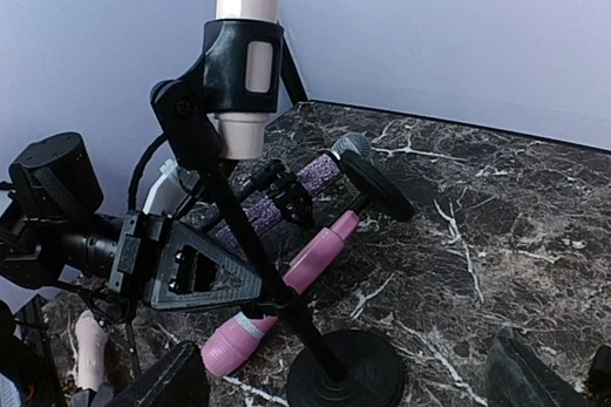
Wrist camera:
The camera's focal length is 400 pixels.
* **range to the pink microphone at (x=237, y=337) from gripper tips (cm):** 32.1
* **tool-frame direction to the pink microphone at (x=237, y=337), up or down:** down
